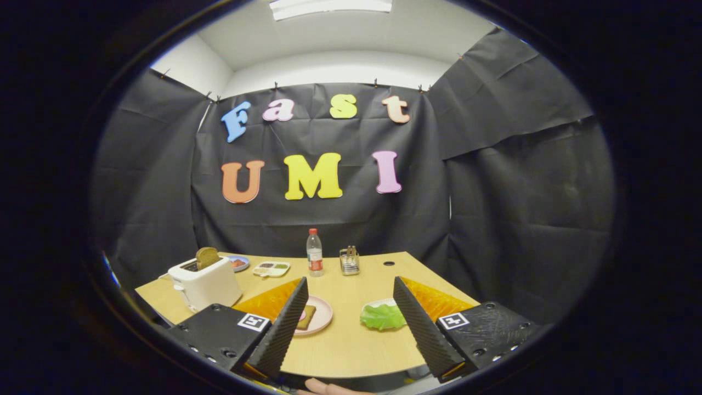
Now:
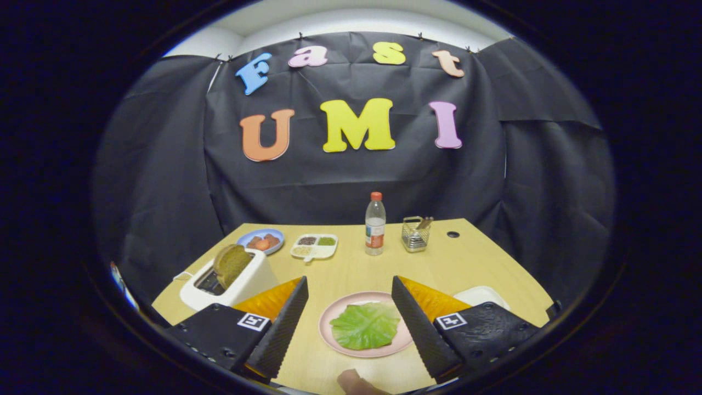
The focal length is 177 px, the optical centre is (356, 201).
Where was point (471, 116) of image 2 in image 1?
[414, 158]
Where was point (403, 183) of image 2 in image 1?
[350, 224]
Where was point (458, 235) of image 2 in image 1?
[394, 263]
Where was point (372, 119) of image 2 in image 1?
[323, 172]
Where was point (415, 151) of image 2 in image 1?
[359, 197]
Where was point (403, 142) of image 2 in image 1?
[349, 190]
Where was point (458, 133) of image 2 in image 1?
[398, 178]
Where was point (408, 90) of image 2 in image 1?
[356, 143]
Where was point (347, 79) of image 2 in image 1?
[306, 135]
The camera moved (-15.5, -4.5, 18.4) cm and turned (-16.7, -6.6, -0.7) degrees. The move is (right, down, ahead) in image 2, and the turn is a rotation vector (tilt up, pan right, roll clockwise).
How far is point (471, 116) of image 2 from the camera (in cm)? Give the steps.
Same point in image 1: (414, 158)
Lens distortion: too large to triangulate
Depth ≈ 72.3 cm
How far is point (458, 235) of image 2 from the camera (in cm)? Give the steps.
Same point in image 1: (394, 263)
Lens distortion: too large to triangulate
Depth ≈ 63.1 cm
